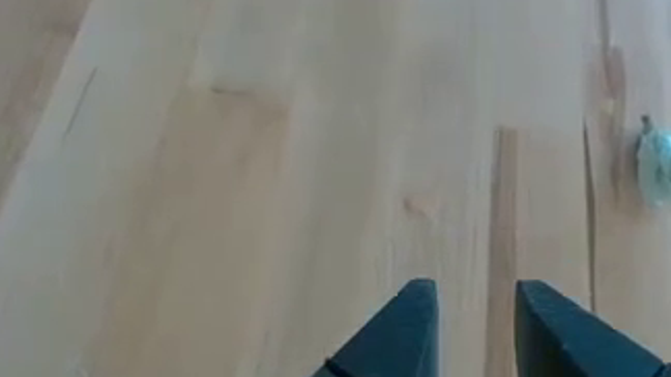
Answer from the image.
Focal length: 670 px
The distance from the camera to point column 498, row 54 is 31cm.
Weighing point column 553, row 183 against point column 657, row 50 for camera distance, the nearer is point column 553, row 183.
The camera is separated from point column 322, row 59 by 30cm.
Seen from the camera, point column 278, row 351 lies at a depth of 24cm.
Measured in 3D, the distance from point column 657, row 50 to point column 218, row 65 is 22cm.
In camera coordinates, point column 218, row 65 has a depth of 29cm.
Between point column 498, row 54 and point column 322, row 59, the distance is 8cm.
